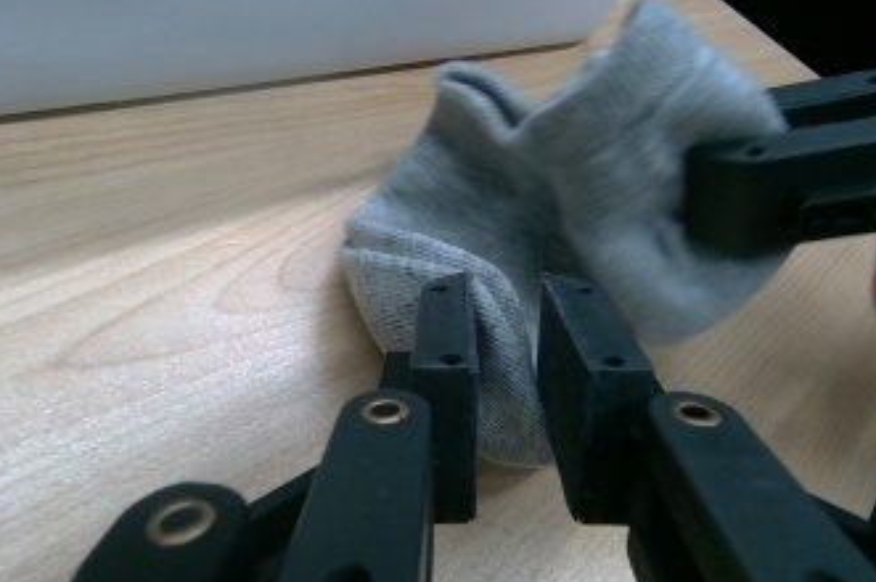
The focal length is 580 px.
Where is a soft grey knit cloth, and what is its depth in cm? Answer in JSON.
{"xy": [530, 191], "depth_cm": 11.2}
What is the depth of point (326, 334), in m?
0.13
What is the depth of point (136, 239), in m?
0.13
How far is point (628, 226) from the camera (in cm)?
10.9
